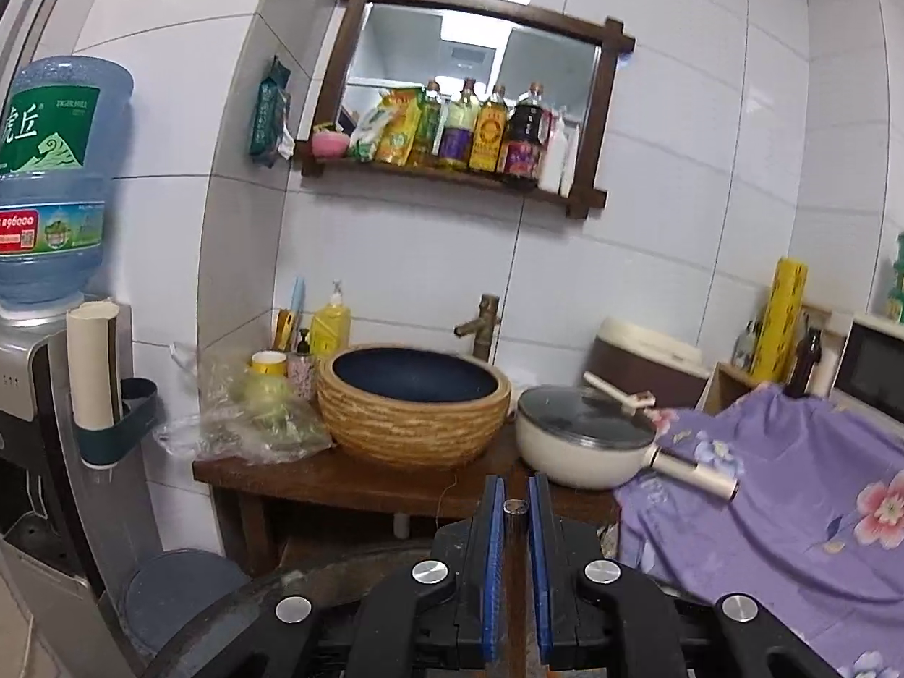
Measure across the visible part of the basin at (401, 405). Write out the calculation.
Physical size: about 34.4 cm
Opposite edges: (318, 393), (503, 422)
Apparent size = sqrt((503 - 318)^2 + (422 - 393)^2) = 187 px
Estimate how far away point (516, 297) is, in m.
1.127
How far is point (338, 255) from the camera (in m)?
1.006
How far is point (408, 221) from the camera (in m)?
1.016
